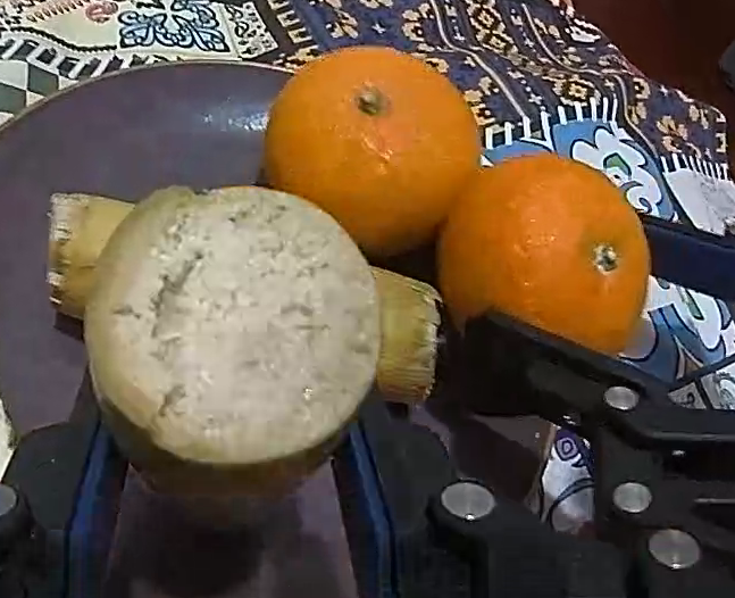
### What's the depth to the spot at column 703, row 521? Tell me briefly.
11.4 cm, roughly.

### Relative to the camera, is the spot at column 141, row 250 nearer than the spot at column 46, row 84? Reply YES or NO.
YES

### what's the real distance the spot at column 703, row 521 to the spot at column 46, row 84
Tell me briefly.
Looks like 25.9 cm.

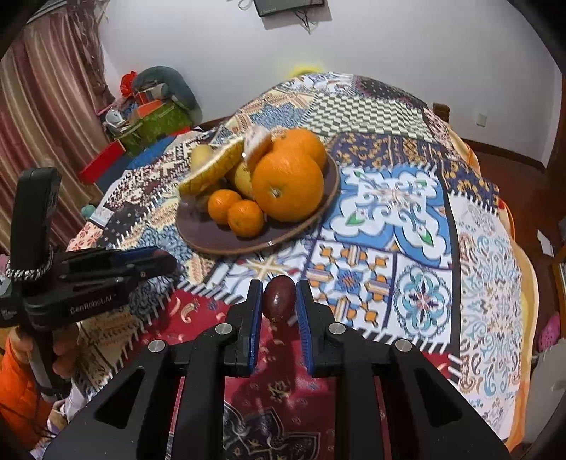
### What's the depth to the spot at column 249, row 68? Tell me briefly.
114.9 cm, roughly.

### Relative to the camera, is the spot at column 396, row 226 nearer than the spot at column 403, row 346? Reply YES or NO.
NO

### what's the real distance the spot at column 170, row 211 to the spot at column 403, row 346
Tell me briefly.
Looks like 28.6 cm.

